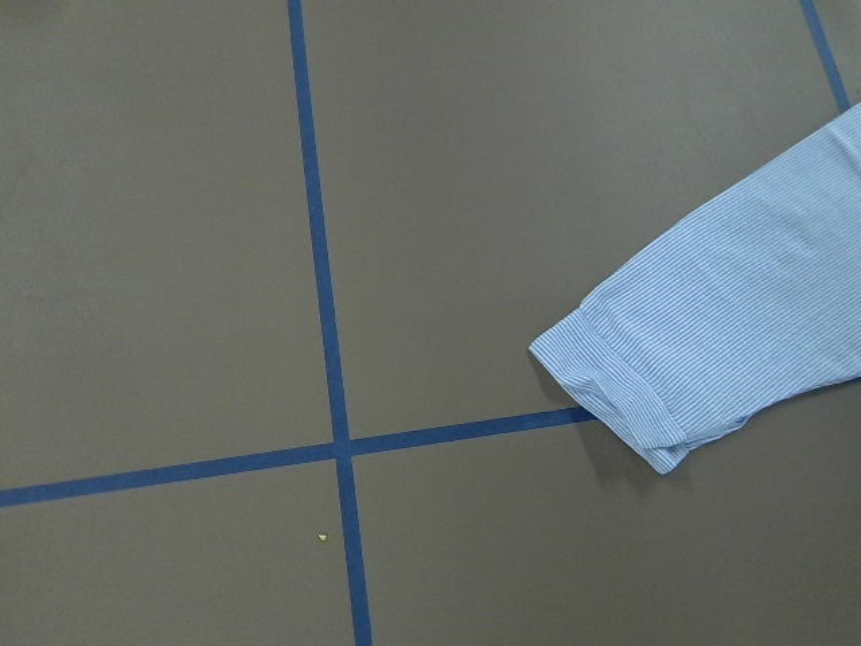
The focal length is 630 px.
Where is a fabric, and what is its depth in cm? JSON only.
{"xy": [731, 316], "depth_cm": 42.0}
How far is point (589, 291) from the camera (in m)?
0.424
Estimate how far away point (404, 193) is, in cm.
43.4
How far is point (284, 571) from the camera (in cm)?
37.1
